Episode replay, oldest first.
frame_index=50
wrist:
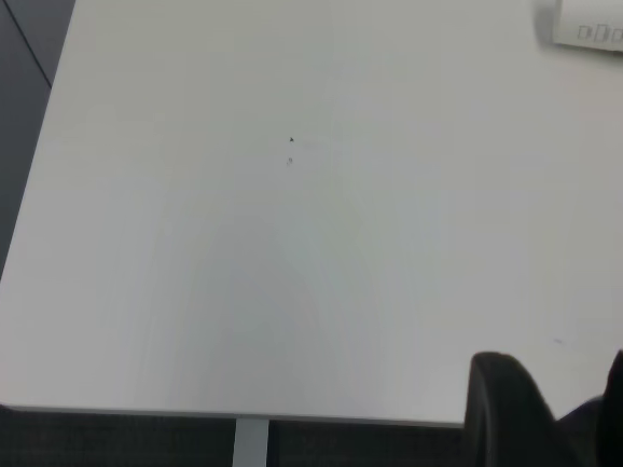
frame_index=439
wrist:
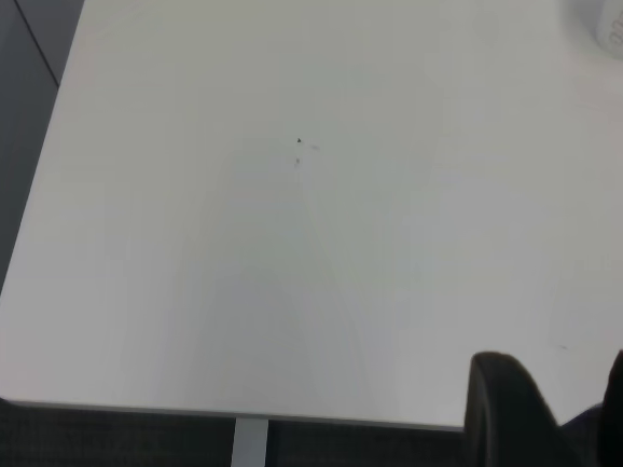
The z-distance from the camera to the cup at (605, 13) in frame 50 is 576mm.
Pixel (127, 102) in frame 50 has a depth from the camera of 582mm.
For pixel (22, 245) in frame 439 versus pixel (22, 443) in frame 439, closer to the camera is pixel (22, 245) in frame 439.
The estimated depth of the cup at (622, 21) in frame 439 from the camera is 574mm.
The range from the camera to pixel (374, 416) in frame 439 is 454mm.
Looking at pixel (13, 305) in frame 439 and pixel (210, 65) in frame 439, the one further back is pixel (210, 65) in frame 439.
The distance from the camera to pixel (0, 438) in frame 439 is 1261mm.
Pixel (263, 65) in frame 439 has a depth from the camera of 602mm.
